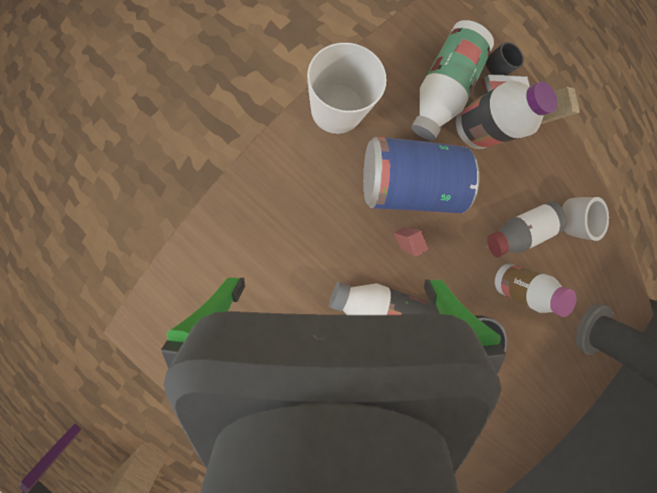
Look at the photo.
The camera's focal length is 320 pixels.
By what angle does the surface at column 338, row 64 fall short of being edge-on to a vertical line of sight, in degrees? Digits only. 2
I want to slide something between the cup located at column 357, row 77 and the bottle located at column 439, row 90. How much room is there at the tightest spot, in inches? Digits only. 2
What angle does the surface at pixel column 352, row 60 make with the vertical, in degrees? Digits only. 2
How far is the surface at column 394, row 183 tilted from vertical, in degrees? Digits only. 71
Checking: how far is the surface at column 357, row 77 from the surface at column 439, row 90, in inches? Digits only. 4
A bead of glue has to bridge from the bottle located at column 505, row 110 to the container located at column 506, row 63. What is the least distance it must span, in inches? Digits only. 2
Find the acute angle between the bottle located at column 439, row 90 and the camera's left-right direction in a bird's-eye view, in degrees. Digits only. 61
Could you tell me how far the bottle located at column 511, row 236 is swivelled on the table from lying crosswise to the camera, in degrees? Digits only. 20
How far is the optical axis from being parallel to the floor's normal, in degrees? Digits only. 8
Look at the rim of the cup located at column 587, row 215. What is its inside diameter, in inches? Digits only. 2
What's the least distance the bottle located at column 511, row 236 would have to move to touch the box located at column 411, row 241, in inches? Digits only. 4
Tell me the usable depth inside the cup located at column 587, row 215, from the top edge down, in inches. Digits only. 2
